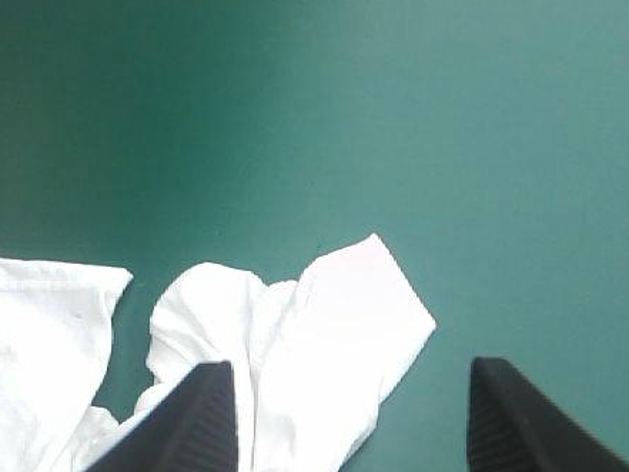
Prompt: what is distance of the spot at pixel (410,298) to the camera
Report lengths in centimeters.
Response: 44.2 cm.

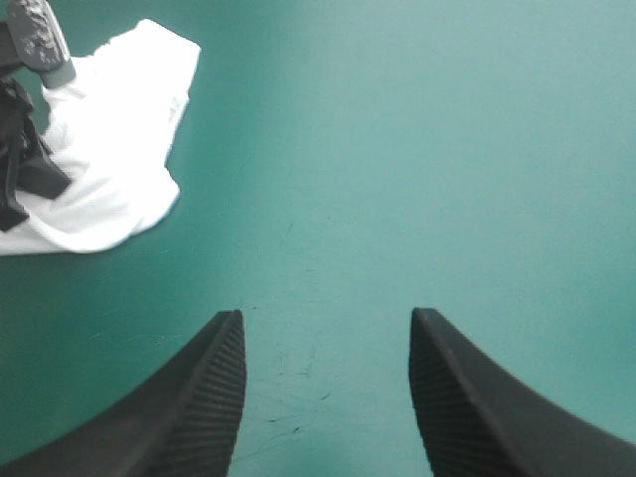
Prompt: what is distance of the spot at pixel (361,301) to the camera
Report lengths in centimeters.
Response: 42.8 cm.

